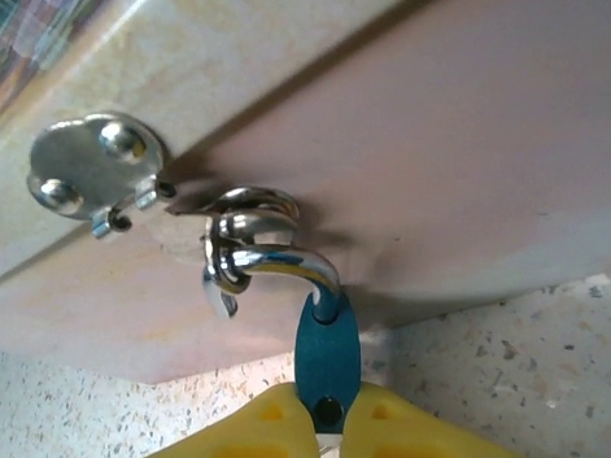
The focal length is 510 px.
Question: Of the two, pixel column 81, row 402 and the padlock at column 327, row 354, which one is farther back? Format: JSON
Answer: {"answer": "pixel column 81, row 402"}

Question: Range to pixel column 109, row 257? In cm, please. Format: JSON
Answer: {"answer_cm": 9}

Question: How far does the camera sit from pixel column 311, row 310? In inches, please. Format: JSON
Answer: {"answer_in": 4}

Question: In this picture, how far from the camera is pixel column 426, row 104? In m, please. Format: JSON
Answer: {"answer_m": 0.06}

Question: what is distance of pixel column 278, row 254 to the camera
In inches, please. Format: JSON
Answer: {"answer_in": 3}

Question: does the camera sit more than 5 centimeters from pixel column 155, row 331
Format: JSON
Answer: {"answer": true}

